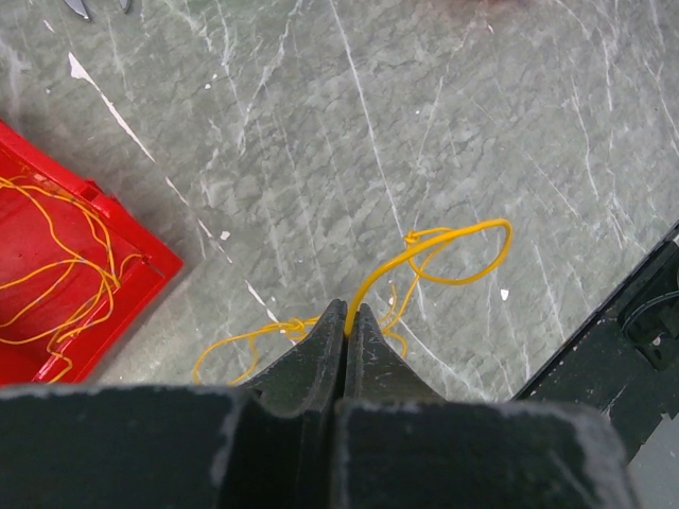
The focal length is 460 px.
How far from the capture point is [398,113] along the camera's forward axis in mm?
407

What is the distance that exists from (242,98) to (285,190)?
0.273ft

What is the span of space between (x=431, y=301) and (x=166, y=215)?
0.724 feet

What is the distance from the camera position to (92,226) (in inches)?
13.00

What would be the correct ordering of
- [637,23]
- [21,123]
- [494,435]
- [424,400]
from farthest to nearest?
1. [637,23]
2. [21,123]
3. [424,400]
4. [494,435]

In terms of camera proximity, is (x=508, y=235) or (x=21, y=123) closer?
(x=21, y=123)

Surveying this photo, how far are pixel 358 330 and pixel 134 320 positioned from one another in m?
0.267

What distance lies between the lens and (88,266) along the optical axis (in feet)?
1.076

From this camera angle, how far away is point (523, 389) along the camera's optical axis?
0.393m

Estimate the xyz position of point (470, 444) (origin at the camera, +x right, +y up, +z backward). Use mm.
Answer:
(9, -13, -31)

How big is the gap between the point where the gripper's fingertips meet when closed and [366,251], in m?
0.232

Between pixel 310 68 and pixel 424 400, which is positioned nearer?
pixel 424 400

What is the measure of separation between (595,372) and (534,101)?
0.269 meters

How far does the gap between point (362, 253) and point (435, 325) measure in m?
0.087

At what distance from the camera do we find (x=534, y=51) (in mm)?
454

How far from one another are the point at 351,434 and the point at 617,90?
1.854 feet

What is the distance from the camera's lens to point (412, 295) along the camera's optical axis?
0.382 meters

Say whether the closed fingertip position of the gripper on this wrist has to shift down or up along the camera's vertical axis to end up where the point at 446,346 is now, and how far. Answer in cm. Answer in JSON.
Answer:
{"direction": "down", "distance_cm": 5.9}

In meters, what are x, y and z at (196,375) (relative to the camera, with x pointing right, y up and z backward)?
(-0.102, -0.088, -0.336)

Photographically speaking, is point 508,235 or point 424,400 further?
point 508,235

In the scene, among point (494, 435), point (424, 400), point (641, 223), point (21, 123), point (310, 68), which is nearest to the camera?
point (494, 435)

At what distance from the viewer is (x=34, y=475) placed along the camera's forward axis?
0.032 meters

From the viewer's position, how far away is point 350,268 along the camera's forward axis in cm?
37.4

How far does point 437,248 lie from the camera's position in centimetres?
39.4

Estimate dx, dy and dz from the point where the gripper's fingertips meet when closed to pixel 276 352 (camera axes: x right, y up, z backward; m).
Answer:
(-0.052, -0.056, -0.202)

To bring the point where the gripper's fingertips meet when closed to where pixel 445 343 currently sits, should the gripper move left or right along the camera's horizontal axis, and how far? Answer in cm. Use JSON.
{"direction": "right", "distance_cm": 8.5}

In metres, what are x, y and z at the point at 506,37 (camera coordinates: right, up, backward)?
(0.169, 0.218, -0.448)
